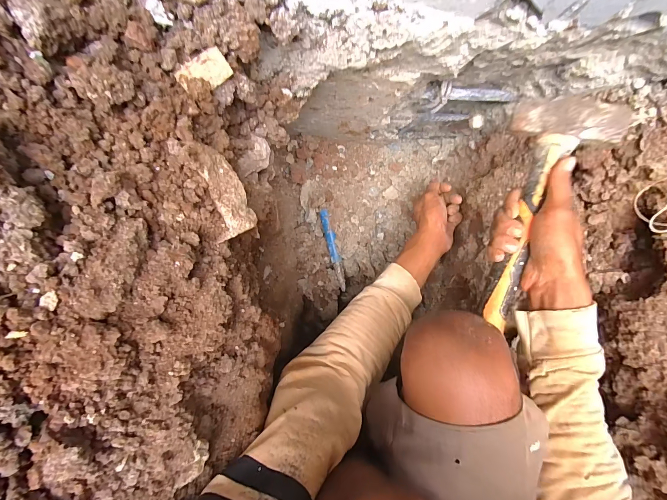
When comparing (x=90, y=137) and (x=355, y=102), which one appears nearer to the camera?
(x=90, y=137)

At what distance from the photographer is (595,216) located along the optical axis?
15.85 inches

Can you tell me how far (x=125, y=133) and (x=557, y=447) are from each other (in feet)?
1.433

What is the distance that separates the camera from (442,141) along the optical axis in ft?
1.875

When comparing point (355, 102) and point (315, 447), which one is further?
point (355, 102)

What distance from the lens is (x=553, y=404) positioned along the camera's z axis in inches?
11.47

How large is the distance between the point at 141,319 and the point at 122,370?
30mm

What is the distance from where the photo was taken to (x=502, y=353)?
10.08 inches

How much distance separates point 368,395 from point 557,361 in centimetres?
20.1

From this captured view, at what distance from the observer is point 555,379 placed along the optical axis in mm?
297

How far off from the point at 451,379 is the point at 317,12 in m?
0.325

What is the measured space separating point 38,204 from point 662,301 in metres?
0.566

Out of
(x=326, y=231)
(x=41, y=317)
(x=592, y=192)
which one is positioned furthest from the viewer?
(x=326, y=231)

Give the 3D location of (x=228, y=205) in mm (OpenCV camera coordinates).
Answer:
(-80, -34, 228)

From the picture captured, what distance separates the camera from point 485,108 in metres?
0.460

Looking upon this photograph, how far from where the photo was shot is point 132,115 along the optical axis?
195 mm

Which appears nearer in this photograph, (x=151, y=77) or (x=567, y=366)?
(x=151, y=77)

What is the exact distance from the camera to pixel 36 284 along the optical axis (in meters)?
0.151

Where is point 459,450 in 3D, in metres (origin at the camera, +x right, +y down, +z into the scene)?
(0.104, 0.165, 0.247)

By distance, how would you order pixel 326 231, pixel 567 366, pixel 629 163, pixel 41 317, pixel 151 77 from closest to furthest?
pixel 41 317 < pixel 151 77 < pixel 567 366 < pixel 629 163 < pixel 326 231

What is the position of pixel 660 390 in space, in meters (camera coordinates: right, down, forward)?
(0.346, 0.148, 0.318)

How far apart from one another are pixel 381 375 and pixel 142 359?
0.269 m

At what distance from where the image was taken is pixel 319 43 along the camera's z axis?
0.267 metres
